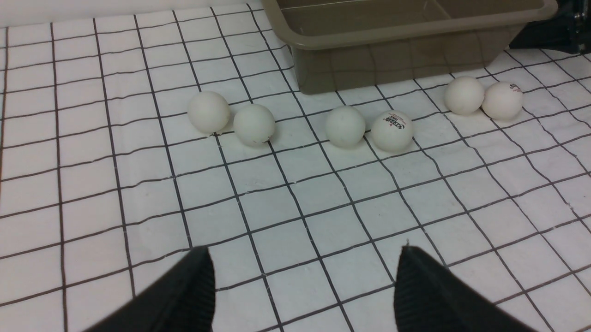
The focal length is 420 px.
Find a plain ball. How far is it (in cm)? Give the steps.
Position in the image: (345, 121)
Edge pixels: (341, 147), (349, 106)
Size in the image = √((349 − 341)² + (147 − 106)²) = 42 px
Physical size ≈ 4.1 cm
Depth = focal length × physical size ÷ size in the image = 420 × 4.1 ÷ 42 = 41.0 cm
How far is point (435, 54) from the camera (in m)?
0.458
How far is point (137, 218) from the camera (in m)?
0.356
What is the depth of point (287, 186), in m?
0.388
